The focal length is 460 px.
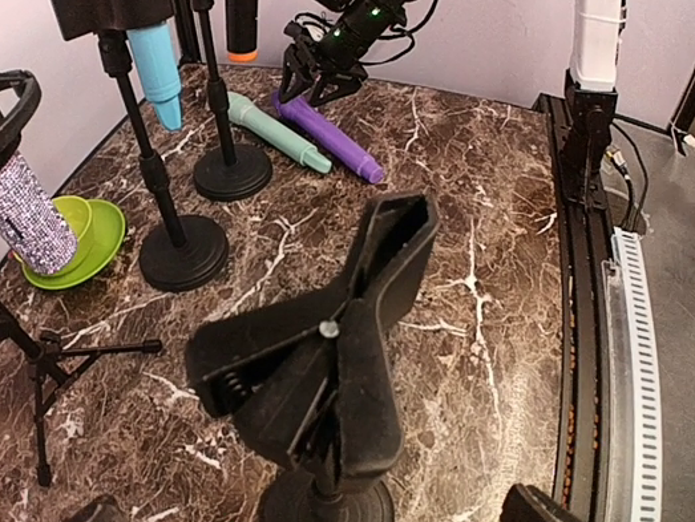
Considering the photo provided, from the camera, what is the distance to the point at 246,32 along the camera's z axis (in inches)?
16.89

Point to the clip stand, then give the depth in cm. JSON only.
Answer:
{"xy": [332, 359], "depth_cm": 9.4}

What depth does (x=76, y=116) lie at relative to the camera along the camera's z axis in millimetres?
616

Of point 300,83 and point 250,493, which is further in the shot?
point 300,83

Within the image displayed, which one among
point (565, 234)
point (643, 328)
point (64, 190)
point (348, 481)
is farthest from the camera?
point (64, 190)

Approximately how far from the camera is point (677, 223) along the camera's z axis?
575 millimetres

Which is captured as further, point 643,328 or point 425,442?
point 643,328

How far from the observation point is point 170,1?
0.278 m

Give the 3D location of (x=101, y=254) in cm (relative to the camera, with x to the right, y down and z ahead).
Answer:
(-30.1, -1.0, 50.6)

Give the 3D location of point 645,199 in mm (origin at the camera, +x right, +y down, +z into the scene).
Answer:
(461, -98, 601)

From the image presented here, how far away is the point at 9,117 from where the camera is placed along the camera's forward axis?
0.155 meters

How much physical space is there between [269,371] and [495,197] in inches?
21.62

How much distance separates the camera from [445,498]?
350 mm

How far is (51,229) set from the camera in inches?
8.90

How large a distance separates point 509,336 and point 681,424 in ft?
0.744

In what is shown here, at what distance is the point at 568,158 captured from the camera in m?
0.621

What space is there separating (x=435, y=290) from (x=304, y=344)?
0.408 m

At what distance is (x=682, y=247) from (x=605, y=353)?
0.261m
